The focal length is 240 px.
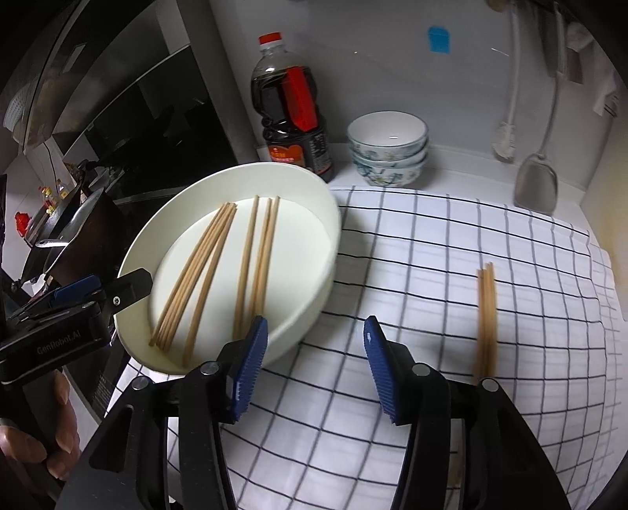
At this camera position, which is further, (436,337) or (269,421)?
(436,337)

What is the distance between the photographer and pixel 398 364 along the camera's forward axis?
3.13 inches

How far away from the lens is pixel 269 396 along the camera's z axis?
212 millimetres

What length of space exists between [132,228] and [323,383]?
42.4 centimetres

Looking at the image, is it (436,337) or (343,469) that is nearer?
(343,469)

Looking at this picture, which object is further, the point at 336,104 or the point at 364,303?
the point at 336,104

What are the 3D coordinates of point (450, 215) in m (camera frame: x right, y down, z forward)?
(0.184, -0.072, 0.287)

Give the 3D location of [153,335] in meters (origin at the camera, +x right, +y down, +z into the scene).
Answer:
(-0.194, 0.081, 0.234)

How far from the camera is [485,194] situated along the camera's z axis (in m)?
0.324

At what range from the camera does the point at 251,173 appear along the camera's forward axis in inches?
12.82

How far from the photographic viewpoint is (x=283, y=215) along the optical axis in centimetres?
32.3

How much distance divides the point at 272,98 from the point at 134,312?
342 mm

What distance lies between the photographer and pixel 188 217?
34.6 cm

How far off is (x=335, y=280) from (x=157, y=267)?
0.886ft

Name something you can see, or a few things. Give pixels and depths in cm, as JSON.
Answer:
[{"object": "white dish", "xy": [314, 290], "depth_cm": 18.0}, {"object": "checked cloth", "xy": [431, 275], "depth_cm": 25.9}, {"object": "counter", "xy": [457, 178], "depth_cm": 35.5}, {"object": "sauce bottle", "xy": [294, 126], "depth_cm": 30.8}]

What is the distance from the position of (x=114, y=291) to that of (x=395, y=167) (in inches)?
12.95

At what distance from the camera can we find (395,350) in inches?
3.47

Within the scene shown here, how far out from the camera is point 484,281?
0.235 metres
